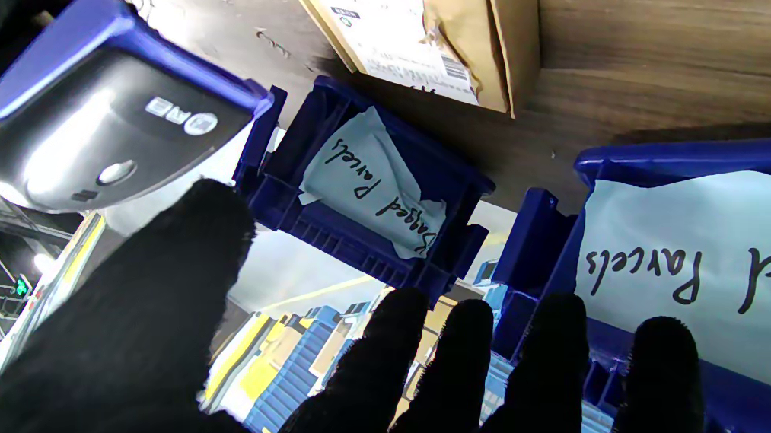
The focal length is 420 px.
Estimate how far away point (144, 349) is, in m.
0.06
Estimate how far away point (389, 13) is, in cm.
18.2
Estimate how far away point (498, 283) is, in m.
0.26
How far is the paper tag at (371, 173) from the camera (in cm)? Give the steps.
Actual size ≈ 12.3 cm
Endpoints: (322, 147), (445, 214)
Size in pixels = √((445 − 322)² + (214 − 147)²) = 140 px
Distance from the camera = focal length × actual size / size in pixels = 420 × 12.3 / 140 = 36.9 cm
